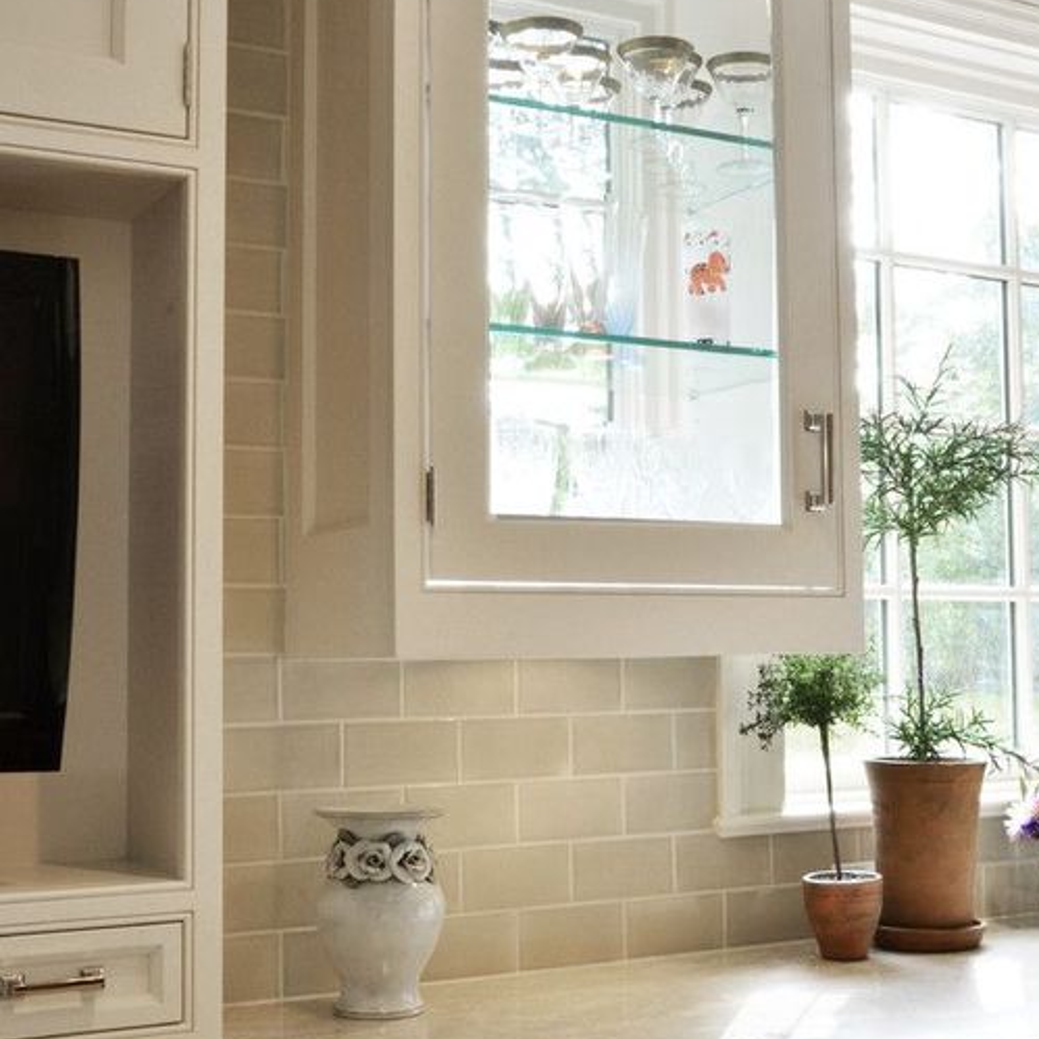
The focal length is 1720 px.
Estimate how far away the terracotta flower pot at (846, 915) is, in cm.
247.1
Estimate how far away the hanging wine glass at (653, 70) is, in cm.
222.3
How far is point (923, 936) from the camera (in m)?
2.574
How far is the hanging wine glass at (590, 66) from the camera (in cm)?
215.6
